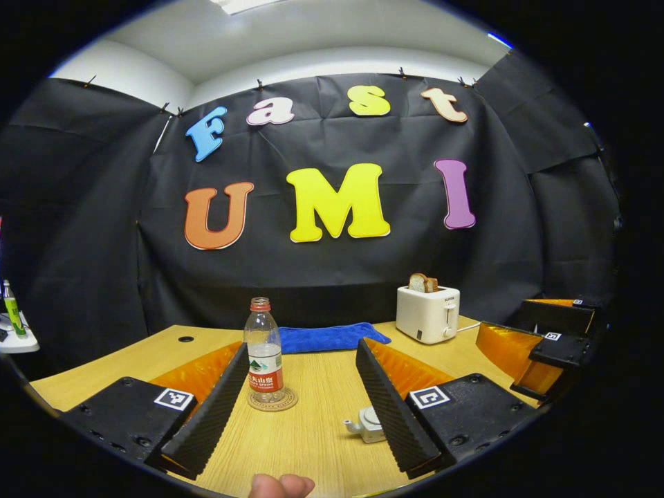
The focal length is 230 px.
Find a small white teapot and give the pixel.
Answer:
[364, 423]

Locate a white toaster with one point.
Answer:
[427,312]

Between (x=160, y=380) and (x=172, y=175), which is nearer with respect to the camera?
(x=160, y=380)

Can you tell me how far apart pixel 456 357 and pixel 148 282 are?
1.04 metres

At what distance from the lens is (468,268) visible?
0.72m

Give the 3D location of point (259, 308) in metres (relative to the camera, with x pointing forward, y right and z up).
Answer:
(0.284, -0.100, -0.095)

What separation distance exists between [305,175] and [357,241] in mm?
305

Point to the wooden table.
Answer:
(308, 443)

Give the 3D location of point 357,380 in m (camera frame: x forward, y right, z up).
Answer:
(0.352, 0.056, -0.284)

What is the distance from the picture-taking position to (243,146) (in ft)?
2.45

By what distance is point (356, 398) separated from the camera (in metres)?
0.29

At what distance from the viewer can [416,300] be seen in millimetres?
521

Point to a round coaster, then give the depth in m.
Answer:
(273,400), 0.265 m

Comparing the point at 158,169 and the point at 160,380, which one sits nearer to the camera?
the point at 160,380

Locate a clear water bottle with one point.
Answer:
(263, 353)

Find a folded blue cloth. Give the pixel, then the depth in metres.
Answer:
[325,337], 0.552 metres

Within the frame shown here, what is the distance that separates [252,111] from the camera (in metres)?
0.78

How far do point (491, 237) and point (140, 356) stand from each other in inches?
47.77

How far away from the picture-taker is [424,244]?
0.70 meters

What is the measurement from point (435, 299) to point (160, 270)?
936mm

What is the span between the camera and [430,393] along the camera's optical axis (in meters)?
0.07

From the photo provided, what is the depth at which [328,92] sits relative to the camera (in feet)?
2.53
